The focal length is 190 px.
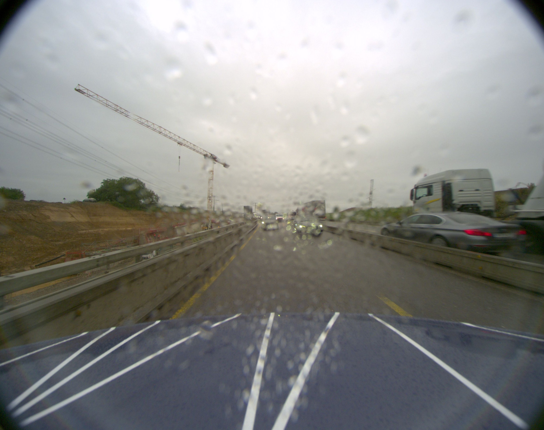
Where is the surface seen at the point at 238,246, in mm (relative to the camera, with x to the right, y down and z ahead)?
(-1868, 1580, 10225)

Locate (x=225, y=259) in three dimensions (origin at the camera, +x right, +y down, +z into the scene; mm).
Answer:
(-1843, 1638, 7442)

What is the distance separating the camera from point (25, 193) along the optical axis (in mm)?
59044

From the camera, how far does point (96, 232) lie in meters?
57.2

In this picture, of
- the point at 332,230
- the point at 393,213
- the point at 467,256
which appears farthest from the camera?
the point at 393,213

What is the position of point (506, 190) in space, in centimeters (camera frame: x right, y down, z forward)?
(962, -108, 789)

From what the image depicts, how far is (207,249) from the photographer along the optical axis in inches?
221

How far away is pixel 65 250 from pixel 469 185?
2626 inches

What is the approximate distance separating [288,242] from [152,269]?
834 cm

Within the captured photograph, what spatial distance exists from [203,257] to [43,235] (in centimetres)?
6790

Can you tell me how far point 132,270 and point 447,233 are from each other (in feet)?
28.7

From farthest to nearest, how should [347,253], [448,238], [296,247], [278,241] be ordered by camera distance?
[278,241] > [296,247] > [347,253] > [448,238]

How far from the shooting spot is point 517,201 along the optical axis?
7.90 meters

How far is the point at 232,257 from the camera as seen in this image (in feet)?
25.2

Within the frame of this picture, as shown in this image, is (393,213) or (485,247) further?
(393,213)

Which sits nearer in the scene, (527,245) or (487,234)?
(527,245)

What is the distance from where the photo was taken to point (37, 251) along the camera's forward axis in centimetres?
3915

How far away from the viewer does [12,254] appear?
35655mm

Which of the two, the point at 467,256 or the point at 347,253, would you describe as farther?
the point at 347,253

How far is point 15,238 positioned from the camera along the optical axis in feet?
127

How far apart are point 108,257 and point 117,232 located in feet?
93.4

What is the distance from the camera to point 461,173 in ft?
28.2

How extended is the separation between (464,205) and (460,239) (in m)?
4.14
